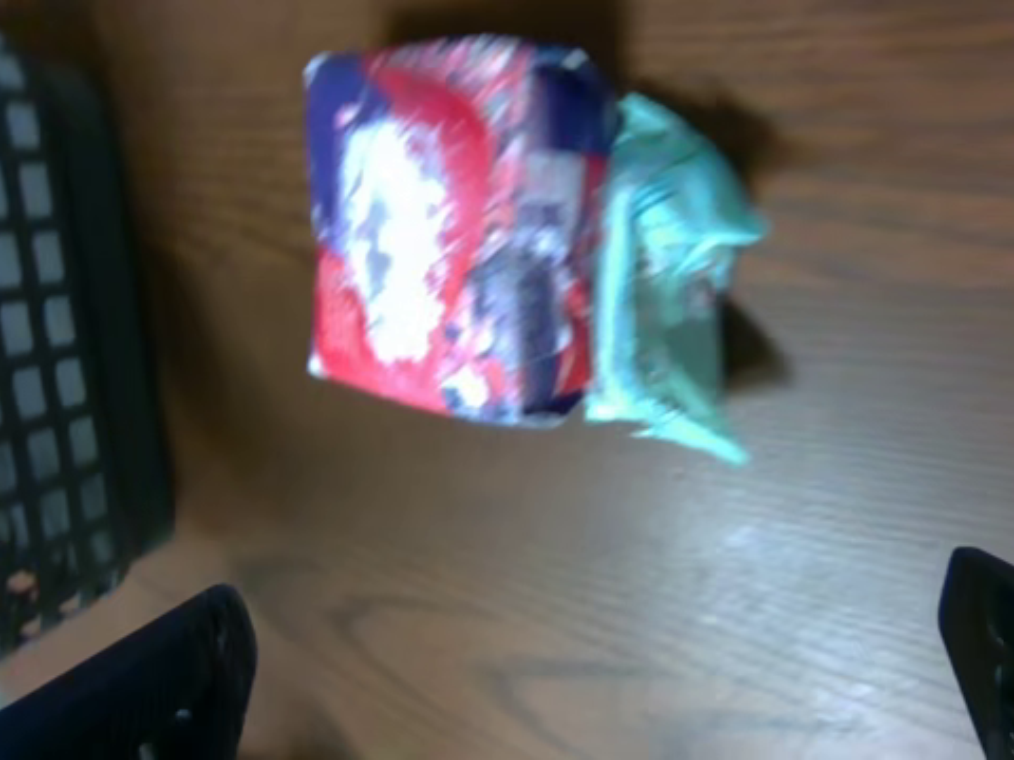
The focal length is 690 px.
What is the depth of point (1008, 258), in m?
0.220
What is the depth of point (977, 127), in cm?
21.6
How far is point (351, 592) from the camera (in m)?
0.405
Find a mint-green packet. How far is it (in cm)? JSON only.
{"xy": [681, 220], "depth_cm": 21.9}
